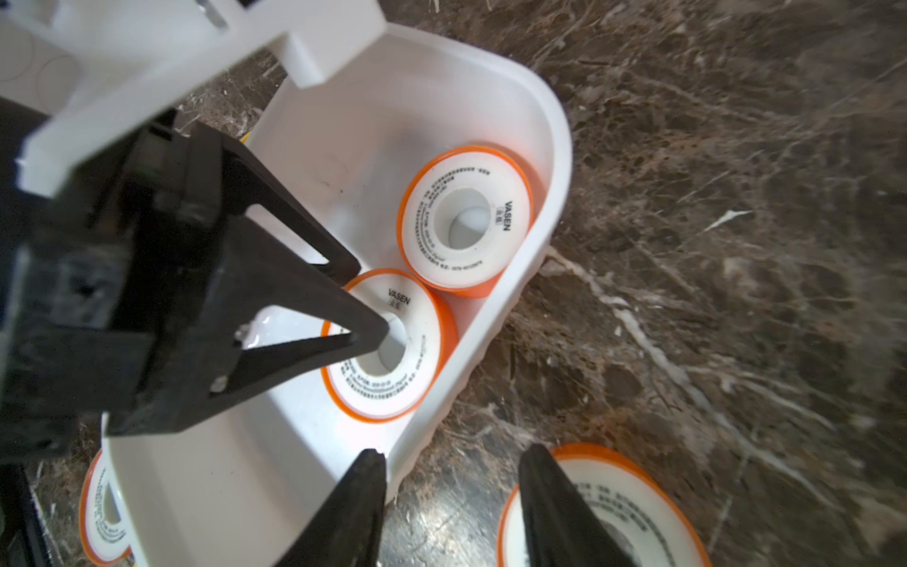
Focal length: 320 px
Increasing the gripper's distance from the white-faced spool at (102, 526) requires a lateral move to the right.
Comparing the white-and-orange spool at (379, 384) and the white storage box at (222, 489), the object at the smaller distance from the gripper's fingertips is the white-and-orange spool.
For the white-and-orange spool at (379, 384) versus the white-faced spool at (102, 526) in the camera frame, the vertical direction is up.
